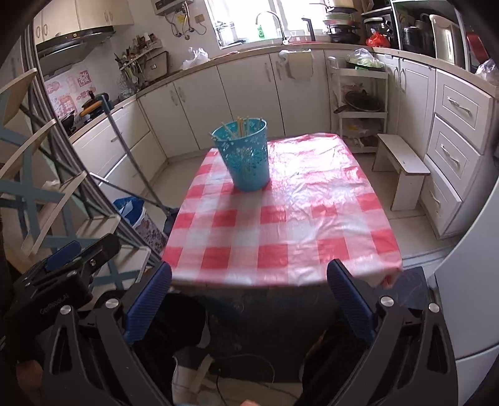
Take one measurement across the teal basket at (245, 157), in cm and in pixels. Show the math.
Physical size ≈ 10.9 cm
Edges: (222, 158), (267, 152)
Apparent size = √((267 - 222)² + (158 - 152)²) = 45 px
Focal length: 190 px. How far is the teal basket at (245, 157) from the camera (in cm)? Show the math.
Distance = focal length · physical size / apparent size = 190 · 10.9 / 45 = 46.0 cm
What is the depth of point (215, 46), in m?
1.310
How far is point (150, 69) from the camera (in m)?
1.347
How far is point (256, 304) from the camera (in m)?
0.689
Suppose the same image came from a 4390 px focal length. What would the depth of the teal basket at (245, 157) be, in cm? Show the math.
Distance = focal length · physical size / apparent size = 4390 · 10.9 / 45 = 1063.4 cm
